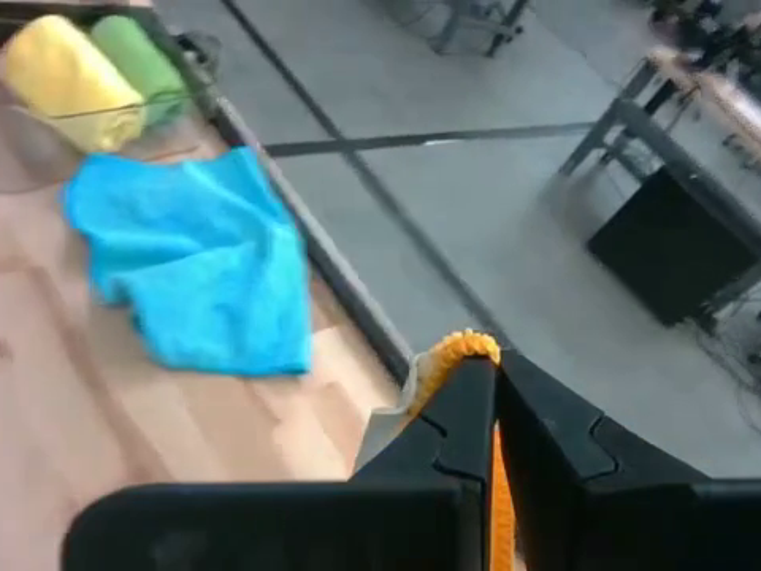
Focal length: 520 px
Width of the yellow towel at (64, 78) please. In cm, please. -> approx. 8.7 cm
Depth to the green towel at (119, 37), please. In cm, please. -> approx. 55.8 cm
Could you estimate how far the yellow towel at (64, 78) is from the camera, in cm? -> approx. 49.6 cm
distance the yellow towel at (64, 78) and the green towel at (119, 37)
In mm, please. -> approx. 94 mm
